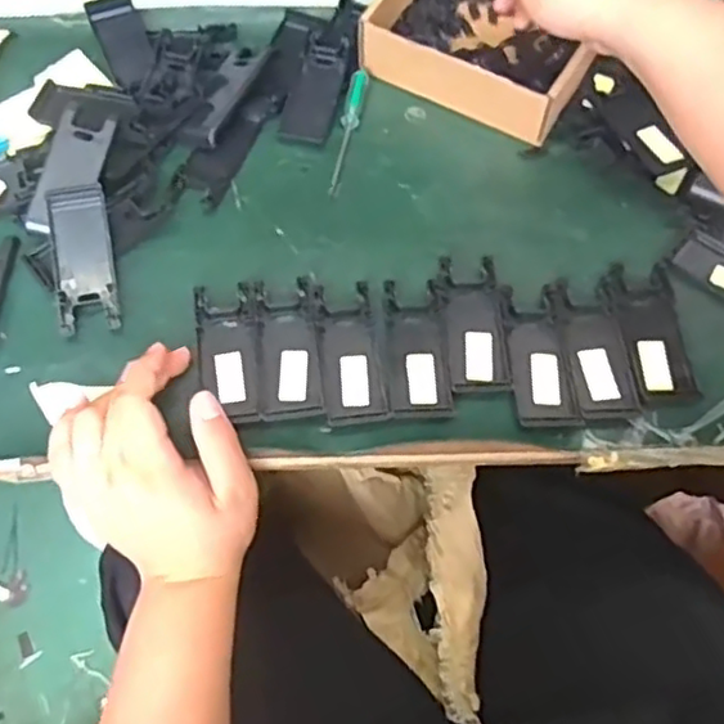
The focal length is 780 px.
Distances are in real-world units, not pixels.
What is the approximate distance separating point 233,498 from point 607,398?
24.0cm

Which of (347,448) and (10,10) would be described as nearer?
(347,448)

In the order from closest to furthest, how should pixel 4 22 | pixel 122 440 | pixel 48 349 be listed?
pixel 122 440, pixel 48 349, pixel 4 22

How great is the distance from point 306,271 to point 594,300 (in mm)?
197

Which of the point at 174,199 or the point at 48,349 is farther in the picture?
the point at 174,199

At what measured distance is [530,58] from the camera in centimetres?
63.8

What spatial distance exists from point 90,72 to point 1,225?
156mm

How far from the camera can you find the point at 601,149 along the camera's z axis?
58.0 cm

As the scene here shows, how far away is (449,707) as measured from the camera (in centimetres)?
60.1

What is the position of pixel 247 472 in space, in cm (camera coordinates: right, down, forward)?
(-6.8, 6.5, 46.4)

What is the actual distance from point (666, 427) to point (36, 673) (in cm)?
98.6

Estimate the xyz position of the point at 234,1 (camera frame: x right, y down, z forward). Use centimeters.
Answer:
(-10.9, -30.9, 66.8)

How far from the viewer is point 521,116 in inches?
23.10

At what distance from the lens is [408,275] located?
535mm

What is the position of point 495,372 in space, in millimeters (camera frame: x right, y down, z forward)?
(86, 6, 503)

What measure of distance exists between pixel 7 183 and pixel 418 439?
0.345 metres

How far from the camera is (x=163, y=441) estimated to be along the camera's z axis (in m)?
0.442

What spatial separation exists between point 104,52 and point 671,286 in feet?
1.538

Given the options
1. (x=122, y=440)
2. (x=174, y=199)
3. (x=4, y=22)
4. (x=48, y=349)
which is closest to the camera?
(x=122, y=440)

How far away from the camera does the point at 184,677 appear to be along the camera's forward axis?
1.414ft

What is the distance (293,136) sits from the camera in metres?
0.601

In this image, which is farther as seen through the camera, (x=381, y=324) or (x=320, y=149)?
(x=320, y=149)

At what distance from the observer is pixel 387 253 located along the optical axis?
21.66 inches
